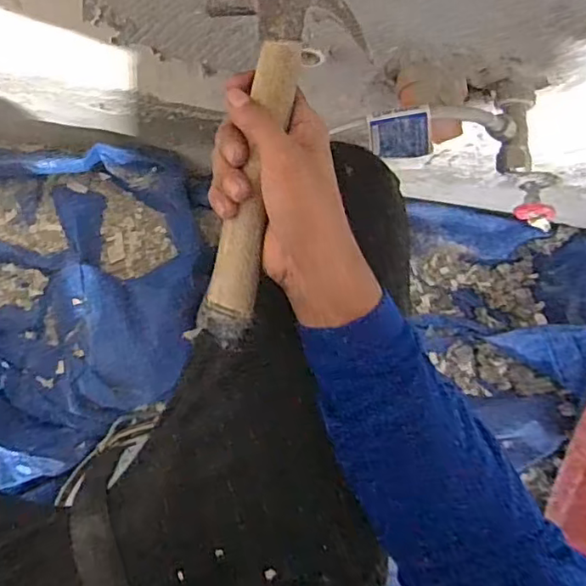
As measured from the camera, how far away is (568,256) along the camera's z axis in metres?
0.961

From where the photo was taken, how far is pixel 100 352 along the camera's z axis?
84.0 centimetres

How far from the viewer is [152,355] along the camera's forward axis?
86.6 cm

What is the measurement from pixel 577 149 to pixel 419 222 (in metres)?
0.271

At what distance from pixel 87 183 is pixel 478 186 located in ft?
1.921

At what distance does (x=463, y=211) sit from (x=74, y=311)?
60.3cm

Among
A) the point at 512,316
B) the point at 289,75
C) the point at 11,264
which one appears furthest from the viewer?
the point at 512,316

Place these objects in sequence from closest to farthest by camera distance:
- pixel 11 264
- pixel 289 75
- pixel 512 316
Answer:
1. pixel 289 75
2. pixel 11 264
3. pixel 512 316

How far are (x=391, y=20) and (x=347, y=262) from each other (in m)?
0.250

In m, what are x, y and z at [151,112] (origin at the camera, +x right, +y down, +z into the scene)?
(-0.187, -0.238, 0.714)

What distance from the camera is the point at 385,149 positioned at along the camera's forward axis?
54.2 centimetres

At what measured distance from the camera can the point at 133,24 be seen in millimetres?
515

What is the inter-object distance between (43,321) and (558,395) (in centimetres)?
75.5

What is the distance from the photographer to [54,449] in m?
0.830

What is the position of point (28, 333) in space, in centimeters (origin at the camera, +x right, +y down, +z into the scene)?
(-39.2, 5.6, 84.2)

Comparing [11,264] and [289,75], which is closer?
[289,75]

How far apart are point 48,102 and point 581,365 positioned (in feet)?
2.769

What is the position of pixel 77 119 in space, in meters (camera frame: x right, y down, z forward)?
(-0.306, -0.244, 0.753)

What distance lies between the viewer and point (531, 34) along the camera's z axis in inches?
19.04

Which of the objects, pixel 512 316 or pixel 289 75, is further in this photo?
pixel 512 316

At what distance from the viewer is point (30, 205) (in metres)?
0.872

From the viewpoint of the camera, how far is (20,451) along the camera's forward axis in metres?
0.804
